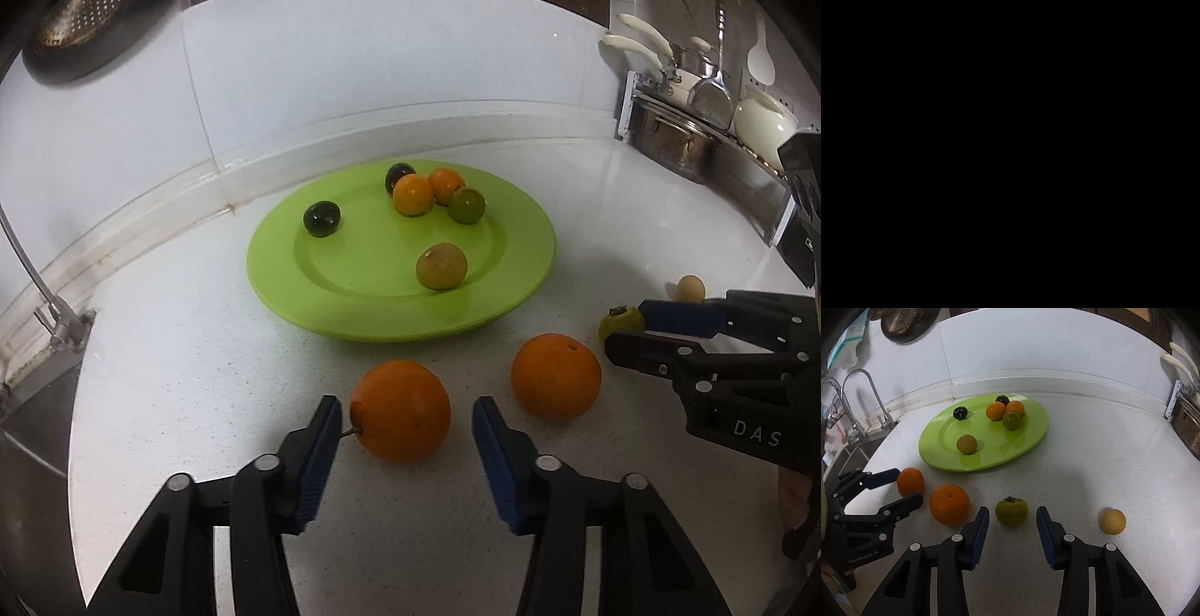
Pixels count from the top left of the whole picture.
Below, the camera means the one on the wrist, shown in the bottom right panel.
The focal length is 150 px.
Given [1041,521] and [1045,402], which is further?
[1045,402]

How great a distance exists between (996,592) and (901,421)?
48.7 centimetres

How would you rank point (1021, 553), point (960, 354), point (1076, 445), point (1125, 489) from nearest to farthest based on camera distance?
point (1021, 553)
point (1125, 489)
point (1076, 445)
point (960, 354)

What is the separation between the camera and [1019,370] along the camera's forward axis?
29.9 cm

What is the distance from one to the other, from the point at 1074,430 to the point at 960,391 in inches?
12.23

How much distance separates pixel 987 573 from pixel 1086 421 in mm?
273

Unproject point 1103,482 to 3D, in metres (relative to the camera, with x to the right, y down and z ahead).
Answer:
(0.110, 0.014, 0.152)

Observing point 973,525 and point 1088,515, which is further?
point 1088,515

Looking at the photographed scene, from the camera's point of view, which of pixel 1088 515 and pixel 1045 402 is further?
pixel 1045 402

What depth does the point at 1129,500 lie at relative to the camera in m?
0.131

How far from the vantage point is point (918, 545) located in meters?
0.063

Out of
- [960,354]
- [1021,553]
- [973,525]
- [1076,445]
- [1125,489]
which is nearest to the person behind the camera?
[973,525]

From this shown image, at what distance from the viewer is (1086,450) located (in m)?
0.187

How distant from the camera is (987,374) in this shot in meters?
0.311

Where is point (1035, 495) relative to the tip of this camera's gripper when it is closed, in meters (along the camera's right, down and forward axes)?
(0.023, -0.011, 0.021)

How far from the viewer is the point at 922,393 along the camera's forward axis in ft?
1.109

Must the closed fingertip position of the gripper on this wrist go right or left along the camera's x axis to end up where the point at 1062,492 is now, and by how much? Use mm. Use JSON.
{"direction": "right", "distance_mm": 53}

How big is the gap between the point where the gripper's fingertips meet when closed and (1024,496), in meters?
0.026

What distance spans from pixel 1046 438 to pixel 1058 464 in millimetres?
52

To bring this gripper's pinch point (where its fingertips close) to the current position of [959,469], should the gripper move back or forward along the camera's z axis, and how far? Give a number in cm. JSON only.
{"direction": "forward", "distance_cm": 2.8}

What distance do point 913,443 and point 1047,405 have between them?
284 mm

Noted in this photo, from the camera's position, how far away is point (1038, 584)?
9.4 centimetres

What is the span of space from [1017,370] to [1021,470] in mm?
277

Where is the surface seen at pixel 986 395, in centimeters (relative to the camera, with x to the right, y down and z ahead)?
(-5.8, -16.8, 28.9)

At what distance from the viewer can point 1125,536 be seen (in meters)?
0.107

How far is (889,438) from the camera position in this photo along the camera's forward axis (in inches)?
10.88

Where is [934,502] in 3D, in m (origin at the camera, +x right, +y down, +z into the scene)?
(-0.072, 0.029, 0.118)
